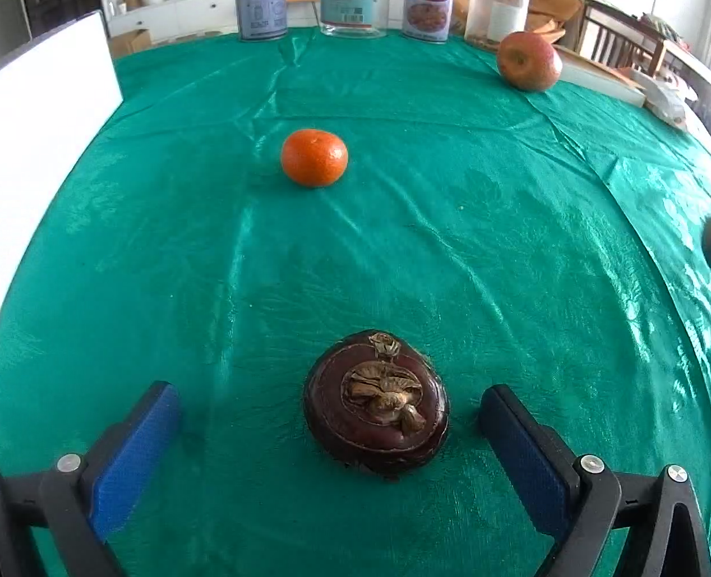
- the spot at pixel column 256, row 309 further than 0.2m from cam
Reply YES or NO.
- NO
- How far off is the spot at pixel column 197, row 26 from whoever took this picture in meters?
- About 1.913m
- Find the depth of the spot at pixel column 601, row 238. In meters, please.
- About 0.173m
